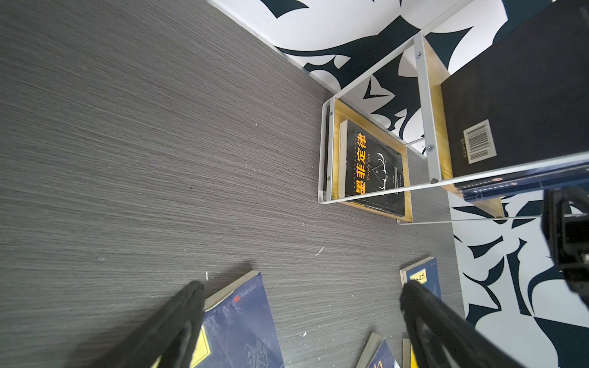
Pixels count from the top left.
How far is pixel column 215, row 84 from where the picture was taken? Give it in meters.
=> approximately 0.307 m
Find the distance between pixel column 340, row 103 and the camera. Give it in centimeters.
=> approximately 42.9 cm
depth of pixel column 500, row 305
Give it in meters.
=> approximately 0.682 m
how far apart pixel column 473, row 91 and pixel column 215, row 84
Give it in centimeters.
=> approximately 34.4 cm
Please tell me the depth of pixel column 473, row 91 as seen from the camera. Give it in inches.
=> approximately 9.8 in
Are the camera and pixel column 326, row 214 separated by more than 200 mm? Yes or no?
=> yes
